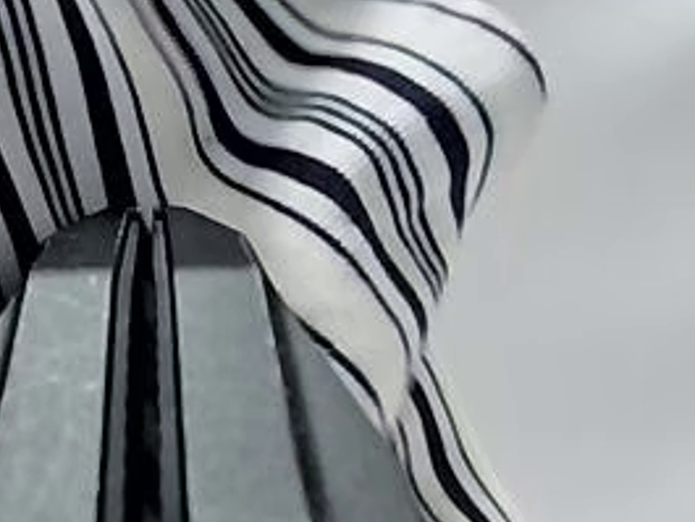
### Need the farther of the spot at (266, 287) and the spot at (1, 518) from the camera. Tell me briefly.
The spot at (266, 287), it's more distant.

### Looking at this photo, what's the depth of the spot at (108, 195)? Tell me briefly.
Around 102 mm.

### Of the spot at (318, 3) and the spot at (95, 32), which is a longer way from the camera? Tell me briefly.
My answer is the spot at (318, 3).

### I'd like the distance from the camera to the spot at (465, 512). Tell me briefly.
Its depth is about 141 mm.

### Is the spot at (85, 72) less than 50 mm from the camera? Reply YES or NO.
NO

